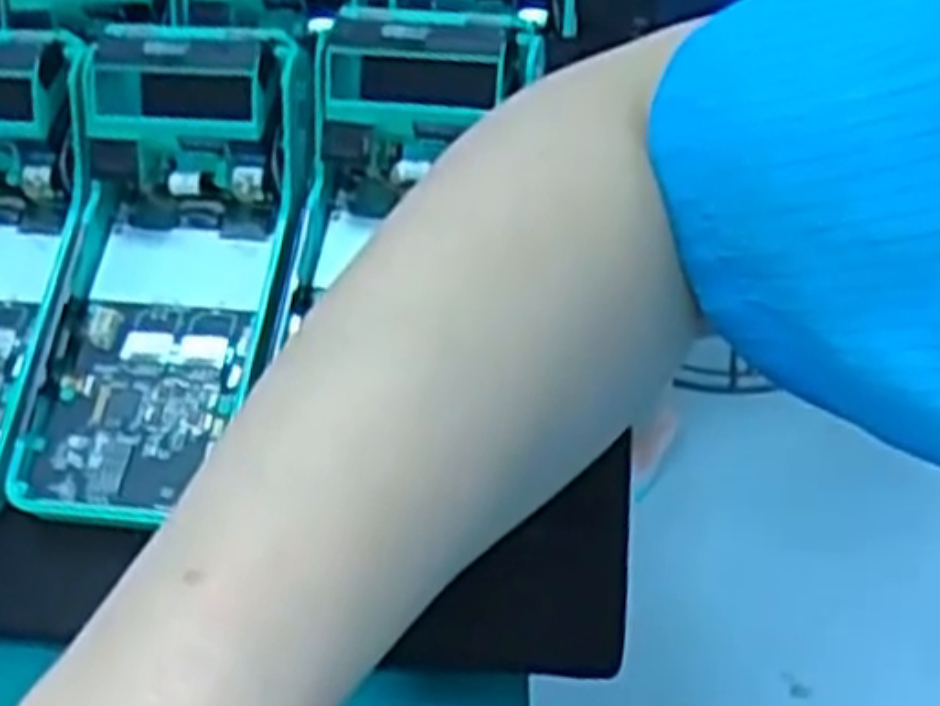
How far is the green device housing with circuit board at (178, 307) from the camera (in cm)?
45.8
